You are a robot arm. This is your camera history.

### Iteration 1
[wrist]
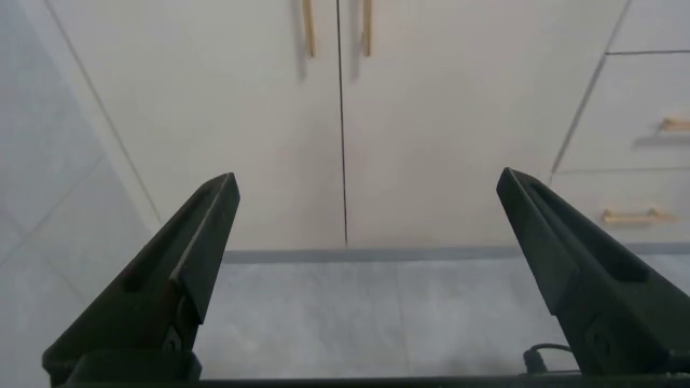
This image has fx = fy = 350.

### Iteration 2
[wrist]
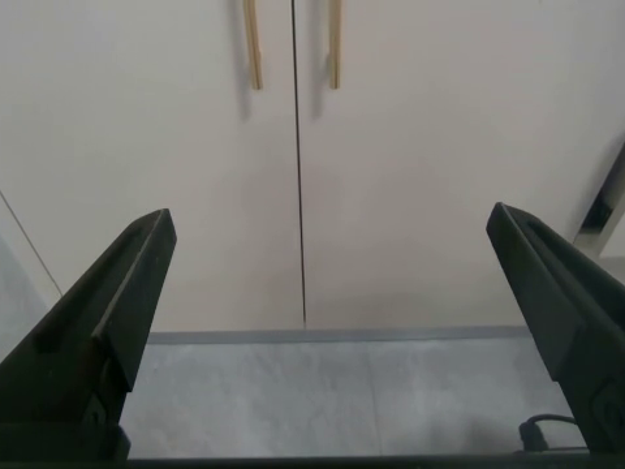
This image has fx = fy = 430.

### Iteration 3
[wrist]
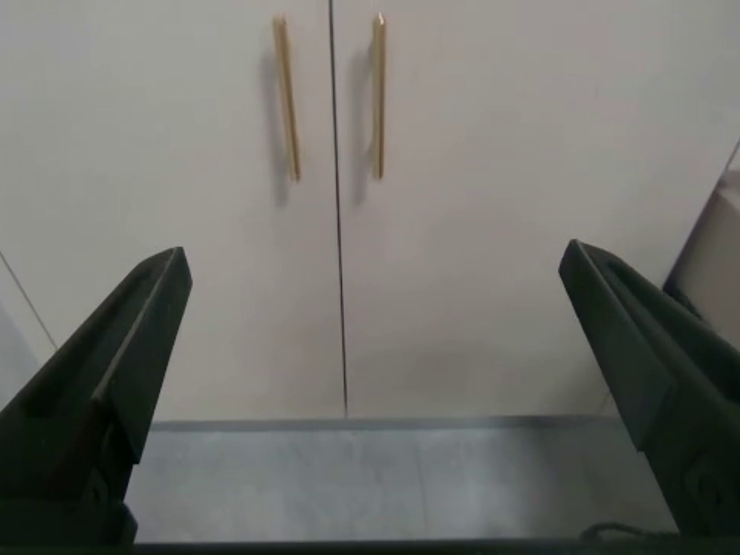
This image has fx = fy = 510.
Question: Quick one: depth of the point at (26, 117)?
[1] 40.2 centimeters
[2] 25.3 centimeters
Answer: 1

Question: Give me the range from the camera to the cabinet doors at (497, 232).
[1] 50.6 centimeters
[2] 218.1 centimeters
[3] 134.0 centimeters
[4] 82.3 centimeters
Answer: 1

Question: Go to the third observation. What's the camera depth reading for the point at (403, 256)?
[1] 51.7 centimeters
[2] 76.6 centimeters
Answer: 1

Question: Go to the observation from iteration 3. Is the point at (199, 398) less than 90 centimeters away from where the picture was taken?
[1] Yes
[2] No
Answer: 1

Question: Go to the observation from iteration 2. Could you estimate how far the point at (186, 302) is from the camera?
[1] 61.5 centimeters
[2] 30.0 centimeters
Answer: 1

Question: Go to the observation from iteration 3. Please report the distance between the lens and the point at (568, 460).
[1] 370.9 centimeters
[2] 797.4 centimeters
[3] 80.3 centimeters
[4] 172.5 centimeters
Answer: 3

